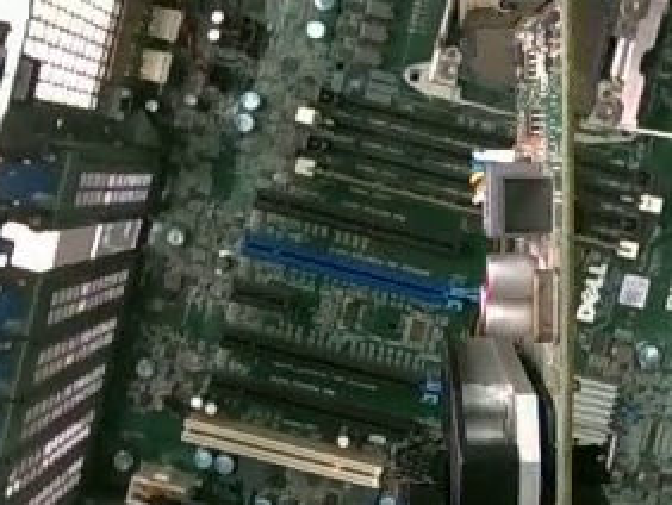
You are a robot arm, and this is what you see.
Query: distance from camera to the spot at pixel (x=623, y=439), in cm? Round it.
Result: 41 cm
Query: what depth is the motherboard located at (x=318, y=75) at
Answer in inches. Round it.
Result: 16 in
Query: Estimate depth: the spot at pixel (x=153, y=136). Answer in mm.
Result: 409 mm
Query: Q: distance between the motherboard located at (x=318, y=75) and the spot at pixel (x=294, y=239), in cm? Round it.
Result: 7 cm
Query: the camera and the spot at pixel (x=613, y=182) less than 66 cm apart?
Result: yes
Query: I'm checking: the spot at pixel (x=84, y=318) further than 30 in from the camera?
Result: no
